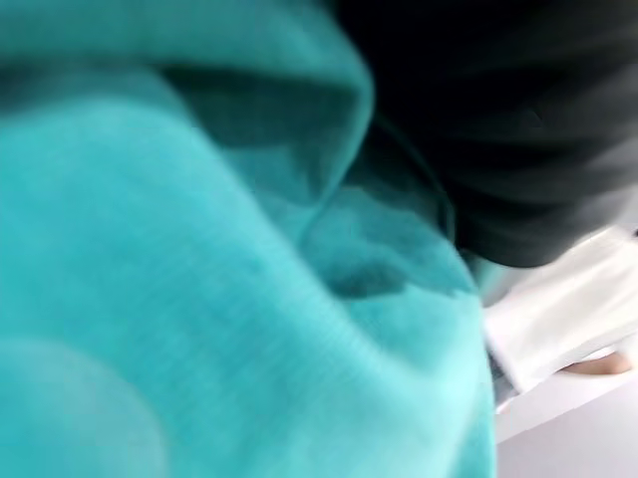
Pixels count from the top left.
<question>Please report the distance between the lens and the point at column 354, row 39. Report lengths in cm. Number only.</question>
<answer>6.6</answer>
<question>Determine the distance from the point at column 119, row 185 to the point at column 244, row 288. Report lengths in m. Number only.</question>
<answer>0.025</answer>
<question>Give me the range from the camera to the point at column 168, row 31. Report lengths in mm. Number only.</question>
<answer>49</answer>
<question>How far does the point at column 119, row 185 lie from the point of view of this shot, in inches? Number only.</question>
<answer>1.8</answer>
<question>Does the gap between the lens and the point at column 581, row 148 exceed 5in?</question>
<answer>No</answer>
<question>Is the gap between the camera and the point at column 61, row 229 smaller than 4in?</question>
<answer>Yes</answer>
